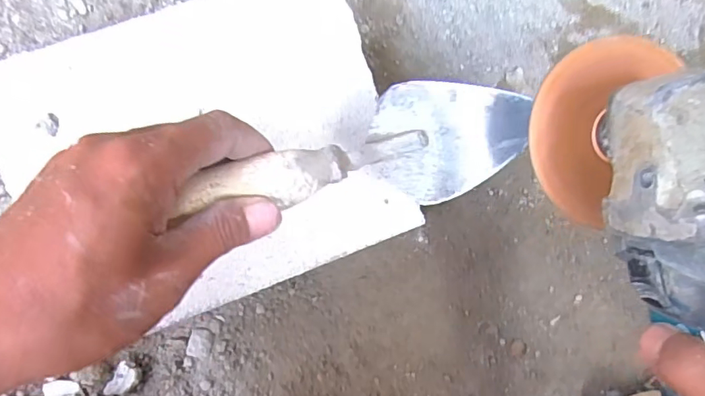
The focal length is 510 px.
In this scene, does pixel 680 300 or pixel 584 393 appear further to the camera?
pixel 584 393

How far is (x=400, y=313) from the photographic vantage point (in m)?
0.422

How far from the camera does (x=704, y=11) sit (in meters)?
0.470

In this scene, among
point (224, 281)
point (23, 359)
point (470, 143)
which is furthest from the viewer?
point (224, 281)

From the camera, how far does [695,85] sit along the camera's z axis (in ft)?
0.699

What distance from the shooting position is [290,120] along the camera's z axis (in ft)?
1.131

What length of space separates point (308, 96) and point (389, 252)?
0.147 m

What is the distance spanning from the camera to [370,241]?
1.127ft

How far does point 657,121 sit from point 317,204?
20.4cm

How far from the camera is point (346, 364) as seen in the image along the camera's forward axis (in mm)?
414

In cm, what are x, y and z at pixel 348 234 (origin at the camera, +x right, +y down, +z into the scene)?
(-0.2, 2.5, 34.2)

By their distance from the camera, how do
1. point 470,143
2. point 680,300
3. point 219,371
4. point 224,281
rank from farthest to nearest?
point 219,371 → point 224,281 → point 470,143 → point 680,300

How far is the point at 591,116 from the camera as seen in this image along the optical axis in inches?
10.49

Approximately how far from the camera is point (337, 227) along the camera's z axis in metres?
0.343

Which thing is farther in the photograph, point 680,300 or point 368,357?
point 368,357

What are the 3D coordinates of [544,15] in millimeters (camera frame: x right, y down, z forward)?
(170, -162, 450)

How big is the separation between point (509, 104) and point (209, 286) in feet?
0.715

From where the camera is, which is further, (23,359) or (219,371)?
(219,371)

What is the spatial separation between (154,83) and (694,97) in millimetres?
304

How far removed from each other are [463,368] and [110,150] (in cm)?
33.4

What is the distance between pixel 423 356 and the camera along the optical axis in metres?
0.421

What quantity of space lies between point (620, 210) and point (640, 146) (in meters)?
0.030

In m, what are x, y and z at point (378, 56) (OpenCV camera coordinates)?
(0.022, -0.121, 0.437)
